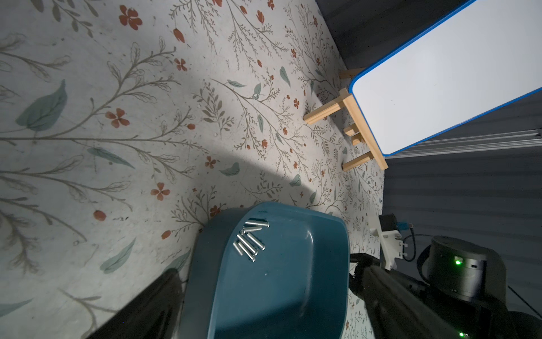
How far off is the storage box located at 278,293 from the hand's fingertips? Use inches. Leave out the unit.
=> 8.1
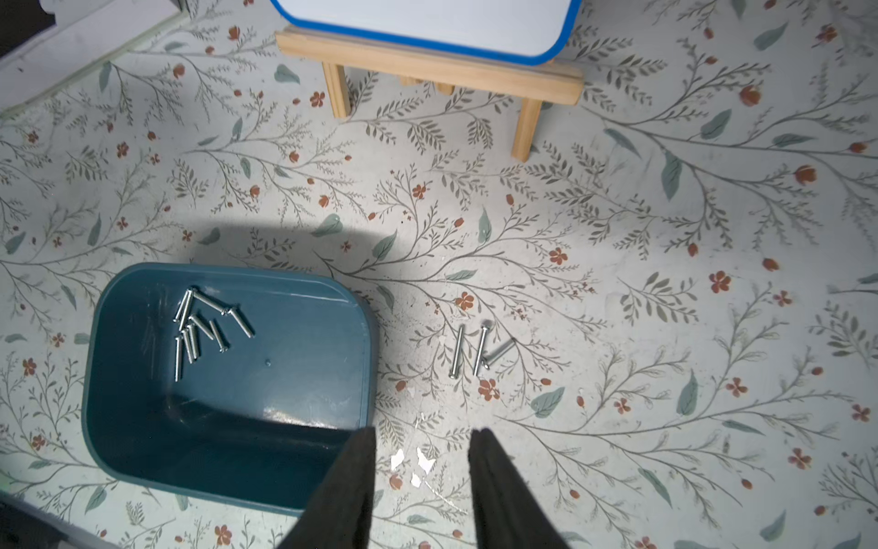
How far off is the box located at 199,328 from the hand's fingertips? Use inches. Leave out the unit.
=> 12.7
